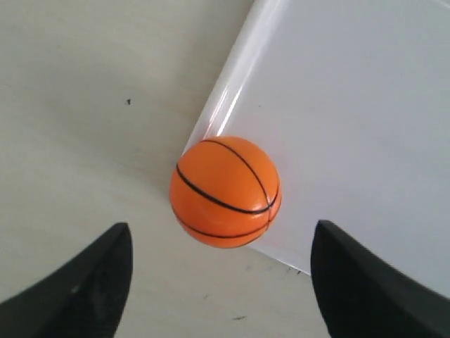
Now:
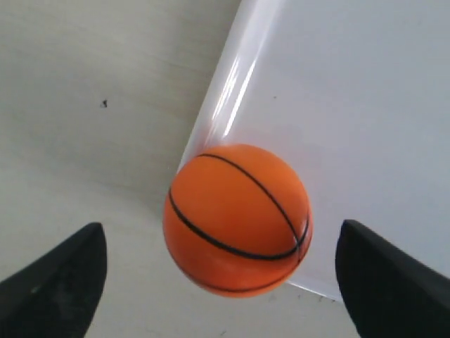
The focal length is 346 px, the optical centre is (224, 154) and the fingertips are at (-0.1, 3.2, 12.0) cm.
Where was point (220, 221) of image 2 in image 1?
[216, 185]
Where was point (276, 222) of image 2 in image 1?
[255, 190]
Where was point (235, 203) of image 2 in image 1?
[227, 173]
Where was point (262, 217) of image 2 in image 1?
[246, 185]
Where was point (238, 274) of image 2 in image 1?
[227, 224]
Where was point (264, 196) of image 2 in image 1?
[248, 171]
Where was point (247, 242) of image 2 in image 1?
[234, 200]
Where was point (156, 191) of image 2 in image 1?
[162, 174]
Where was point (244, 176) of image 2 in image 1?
[235, 156]
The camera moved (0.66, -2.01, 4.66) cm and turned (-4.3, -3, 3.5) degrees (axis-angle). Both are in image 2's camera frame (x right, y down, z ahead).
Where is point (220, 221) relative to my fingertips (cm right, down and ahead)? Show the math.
Match in image 1: (216, 185)
Lens distortion: small
Without the rotation = (216, 185) rotated by (4.3, 3, -3.5) degrees = (235, 159)
Shift in y = 159 - 221 = -62 px
Pixels from centre = 159 - 154 = 5 px
Depth = (focal length * move down - pixels from centre * move ahead) / shift = (346 * (-2.01) - 5 * 4.66) / (-62) = (-695.46 - 23.3) / (-62) = -718.76 / (-62) = 11.6 cm
Right of the camera = (x - centre x) * depth / focal length = (220 - 224) * 11.6 / 346 = -0.1 cm
Down from the camera = (y - centre y) * depth / focal length = (221 - 154) * 11.6 / 346 = 2.2 cm
From the fingertips = (right, down, depth) - fingertips = (-0.1, 2.2, 11.6) - (-0.1, 3.2, 12.0) = (0.0, -1.0, -0.4) cm
Between the fingers? maybe
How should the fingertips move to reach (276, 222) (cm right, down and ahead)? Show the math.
Match in image 1: (255, 190)
Lens distortion: small
Without the rotation = (255, 190) rotated by (4.3, 3, -3.5) degrees = (275, 162)
Shift in y = 162 - 222 = -60 px
Pixels from centre = 162 - 154 = 8 px
Depth = (focal length * move down - pixels from centre * move ahead) / shift = (346 * (-2.01) - 8 * 4.66) / (-60) = (-695.46 - 37.28) / (-60) = -732.74 / (-60) = 12.2 cm
Right of the camera = (x - centre x) * depth / focal length = (276 - 224) * 12.2 / 346 = 1.8 cm
Down from the camera = (y - centre y) * depth / focal length = (222 - 154) * 12.2 / 346 = 2.4 cm
From the fingertips = (right, down, depth) - fingertips = (1.8, 2.4, 12.2) - (-0.1, 3.2, 12.0) = (1.9, -0.8, 0.2) cm
Between the fingers? yes
